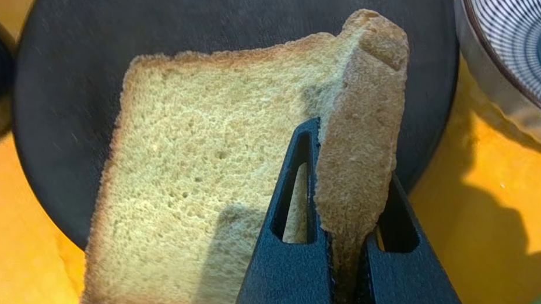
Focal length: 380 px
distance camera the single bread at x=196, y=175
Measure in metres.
About 0.135m
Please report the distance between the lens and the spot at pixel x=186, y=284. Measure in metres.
About 0.126m
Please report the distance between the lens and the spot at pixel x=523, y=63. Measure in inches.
About 5.4in
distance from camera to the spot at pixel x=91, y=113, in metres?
About 0.175m
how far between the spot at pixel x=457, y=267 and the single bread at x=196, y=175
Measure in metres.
About 0.106m
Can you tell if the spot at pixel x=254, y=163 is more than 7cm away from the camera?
Yep
